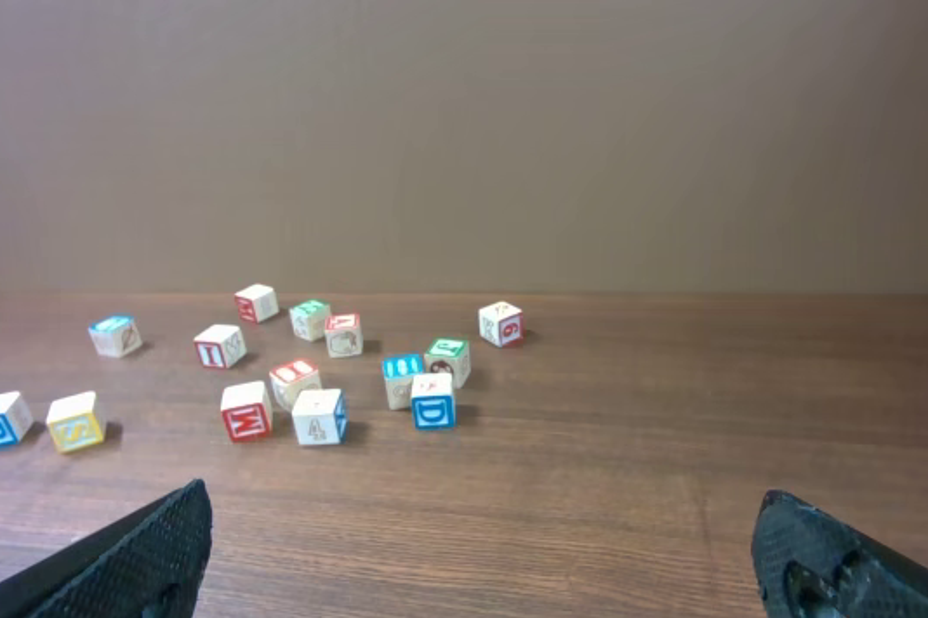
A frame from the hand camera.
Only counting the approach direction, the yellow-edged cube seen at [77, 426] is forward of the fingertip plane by 27 centimetres.
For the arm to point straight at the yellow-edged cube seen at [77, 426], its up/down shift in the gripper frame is 18 centimetres down.
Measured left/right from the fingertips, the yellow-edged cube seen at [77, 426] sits 31 centimetres to the left.
